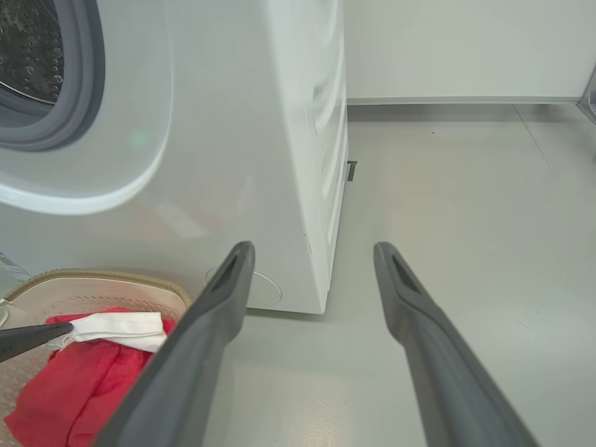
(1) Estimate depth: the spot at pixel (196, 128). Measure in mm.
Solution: 231 millimeters.
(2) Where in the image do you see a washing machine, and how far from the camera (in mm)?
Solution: (227, 156), 246 millimeters
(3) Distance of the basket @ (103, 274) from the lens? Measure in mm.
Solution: 383 millimeters.
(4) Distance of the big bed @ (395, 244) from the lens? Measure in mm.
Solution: No big bed in this image.
